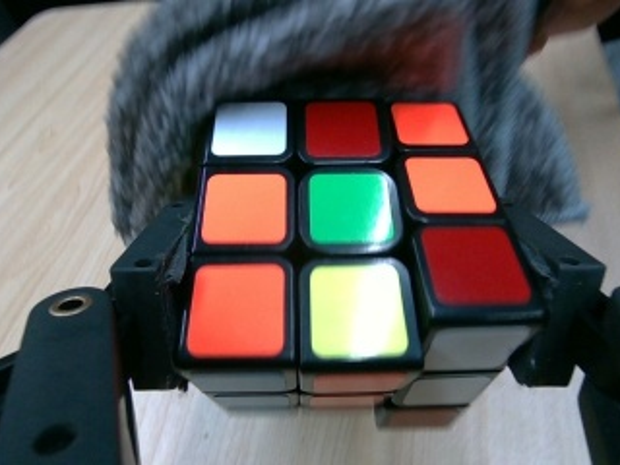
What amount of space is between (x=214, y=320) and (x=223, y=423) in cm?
13.3

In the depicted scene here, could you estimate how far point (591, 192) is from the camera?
0.737 feet

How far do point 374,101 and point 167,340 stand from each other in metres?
0.072

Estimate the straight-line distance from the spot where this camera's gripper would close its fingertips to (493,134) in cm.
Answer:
5.6

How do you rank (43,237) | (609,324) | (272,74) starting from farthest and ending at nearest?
1. (43,237)
2. (272,74)
3. (609,324)

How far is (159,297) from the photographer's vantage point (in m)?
0.073

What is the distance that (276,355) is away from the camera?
2.74 inches

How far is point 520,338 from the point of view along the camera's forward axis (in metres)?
0.074

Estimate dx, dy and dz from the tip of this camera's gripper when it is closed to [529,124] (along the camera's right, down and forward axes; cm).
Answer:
(5.7, -3.5, 1.5)

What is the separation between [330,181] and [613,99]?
269 millimetres

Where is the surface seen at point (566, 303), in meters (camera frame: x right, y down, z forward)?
(0.046, 0.013, 0.074)

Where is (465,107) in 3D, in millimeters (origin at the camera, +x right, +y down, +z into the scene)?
(45, -36, 121)

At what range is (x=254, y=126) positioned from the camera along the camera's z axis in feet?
0.318

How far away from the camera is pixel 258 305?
2.92 inches

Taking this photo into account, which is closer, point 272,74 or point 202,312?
point 202,312

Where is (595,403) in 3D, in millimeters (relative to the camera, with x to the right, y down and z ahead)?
(49, 30, 72)

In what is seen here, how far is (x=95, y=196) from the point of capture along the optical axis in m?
0.293

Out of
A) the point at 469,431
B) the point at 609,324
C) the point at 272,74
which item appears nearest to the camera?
the point at 609,324

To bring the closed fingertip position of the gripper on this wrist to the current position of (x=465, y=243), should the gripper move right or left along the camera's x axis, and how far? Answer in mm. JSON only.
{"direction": "right", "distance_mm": 19}

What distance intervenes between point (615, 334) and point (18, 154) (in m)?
0.406

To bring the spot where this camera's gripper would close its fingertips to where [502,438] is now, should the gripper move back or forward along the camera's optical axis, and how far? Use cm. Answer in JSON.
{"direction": "forward", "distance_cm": 5.1}

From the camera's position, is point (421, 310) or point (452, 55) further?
point (452, 55)

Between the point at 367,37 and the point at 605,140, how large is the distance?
21.3 centimetres

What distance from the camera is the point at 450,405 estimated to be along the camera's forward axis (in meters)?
0.093

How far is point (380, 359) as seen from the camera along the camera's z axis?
6.9cm

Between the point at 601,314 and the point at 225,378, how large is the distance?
68 mm
